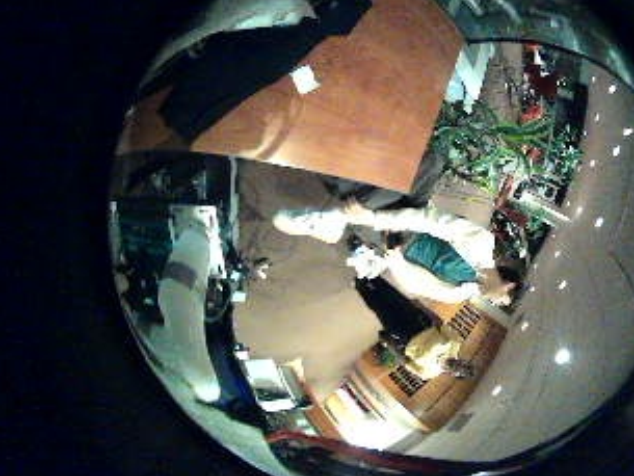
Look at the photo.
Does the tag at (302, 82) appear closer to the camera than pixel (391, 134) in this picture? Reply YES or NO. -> YES.
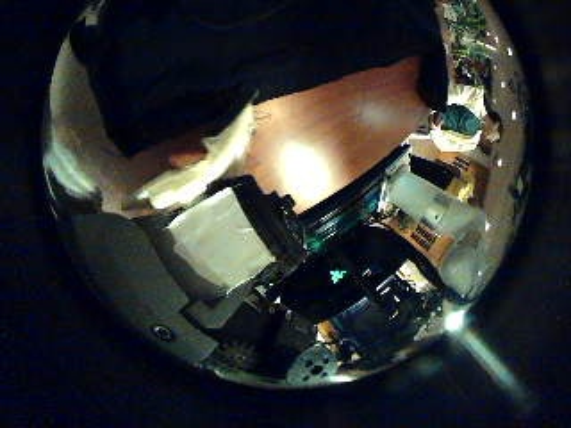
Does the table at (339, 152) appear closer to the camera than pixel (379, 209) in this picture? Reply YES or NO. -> YES.
